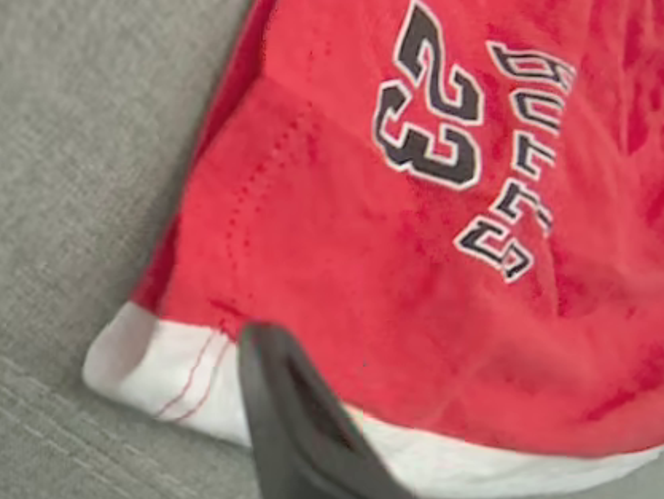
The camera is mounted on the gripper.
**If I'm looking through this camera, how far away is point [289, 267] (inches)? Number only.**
6.4

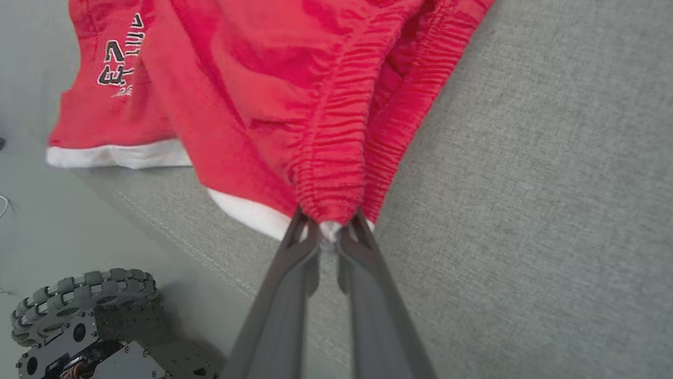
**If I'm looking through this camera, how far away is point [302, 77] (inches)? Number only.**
5.0

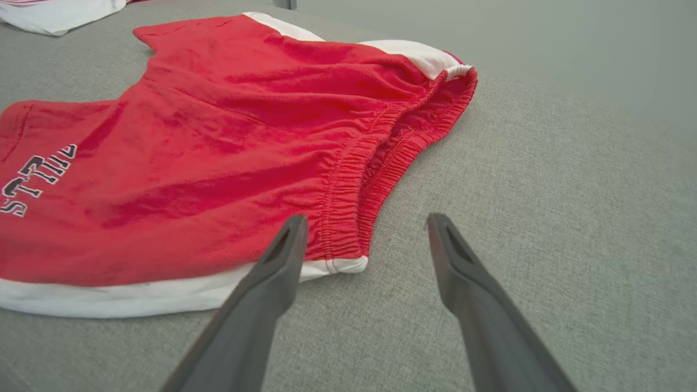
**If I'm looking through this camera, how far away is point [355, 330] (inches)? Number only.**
5.9

